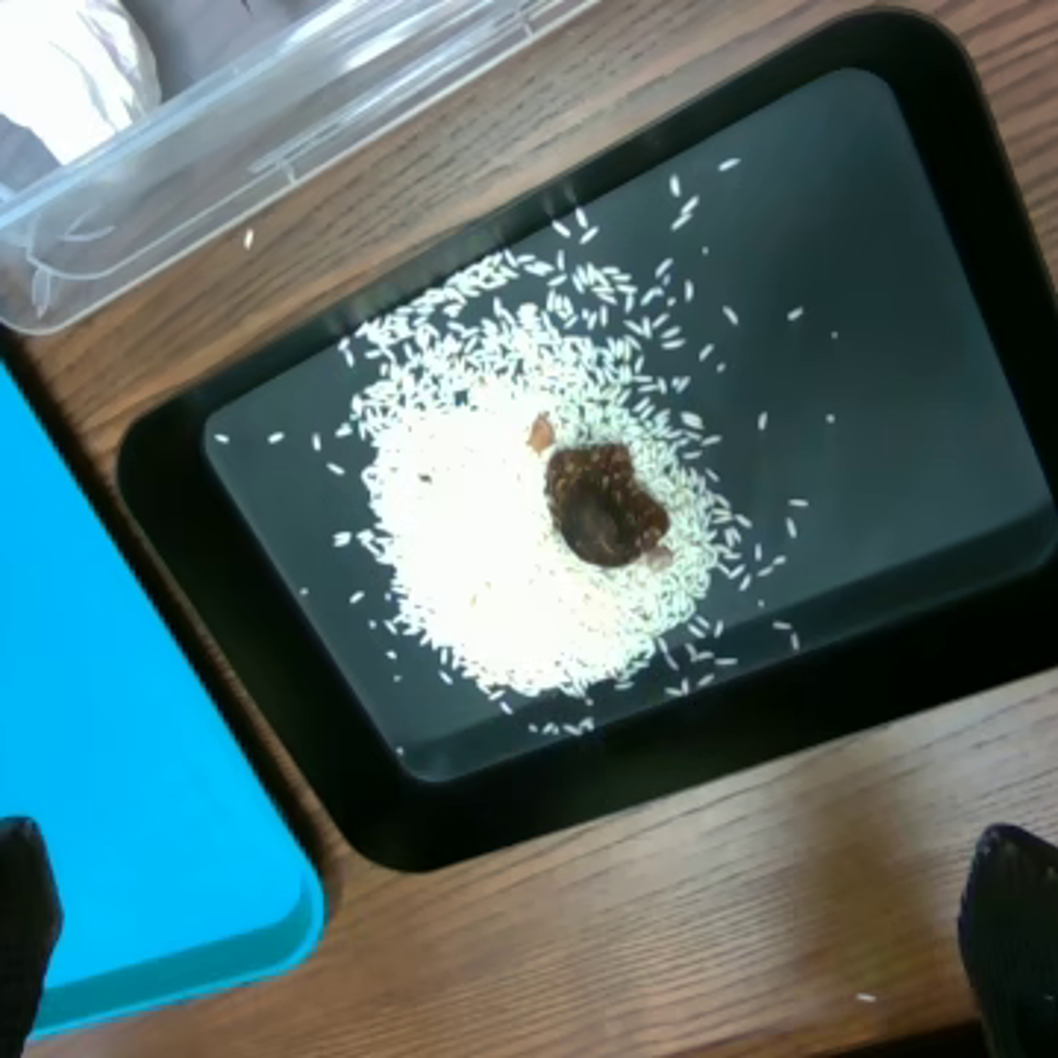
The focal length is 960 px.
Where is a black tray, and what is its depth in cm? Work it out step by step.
Position in the image: (965, 574)
Opposite edges: (272, 721), (1050, 289)
Apparent size = √((1050 - 272)² + (721 - 289)²) = 890 px
True size ≈ 28.6 cm
Distance from the camera = focal length × true size / apparent size = 960 × 28.6 / 890 = 30.8 cm
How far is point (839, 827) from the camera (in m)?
0.351
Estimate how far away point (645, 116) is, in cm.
27.8
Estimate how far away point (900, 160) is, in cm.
26.8
